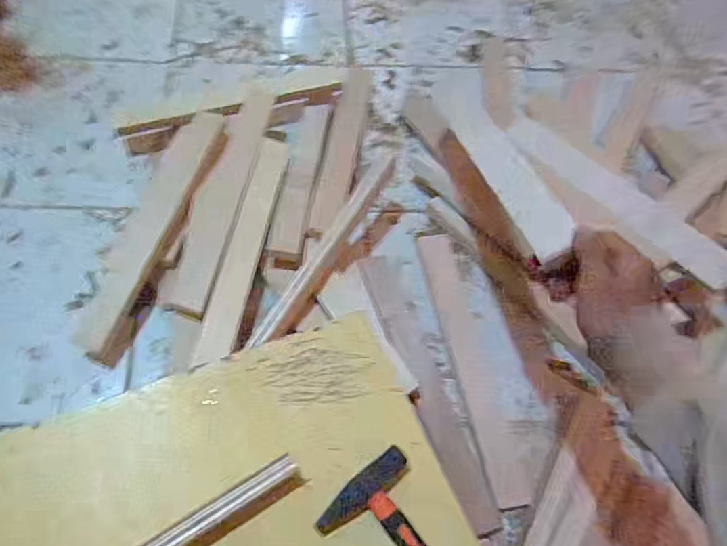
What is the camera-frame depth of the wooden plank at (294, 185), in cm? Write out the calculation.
Edge pixels: (318, 105), (283, 266)
Actual size across the line of sight ≈ 22.5 cm
Size in the image = √((318 − 283)² + (266 − 105)²) = 165 px
Focal length ≈ 490 px
Depth = focal length × actual size / size in the image = 490 × 22.5 / 165 = 66.8 cm
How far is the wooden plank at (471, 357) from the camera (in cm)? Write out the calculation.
Edge pixels: (428, 235), (519, 507)
Actual size across the line of sight ≈ 35.1 cm
Size in the image = √((519 − 428)² + (507 − 235)²) = 287 px
Depth = focal length × actual size / size in the image = 490 × 35.1 / 287 = 59.9 cm
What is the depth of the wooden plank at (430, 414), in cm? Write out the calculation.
Edge pixels: (369, 258), (491, 535)
Actual size across the line of sight ≈ 36.2 cm
Size in the image = √((491 − 369)² + (535 − 258)²) = 303 px
Depth = focal length × actual size / size in the image = 490 × 36.2 / 303 = 58.5 cm
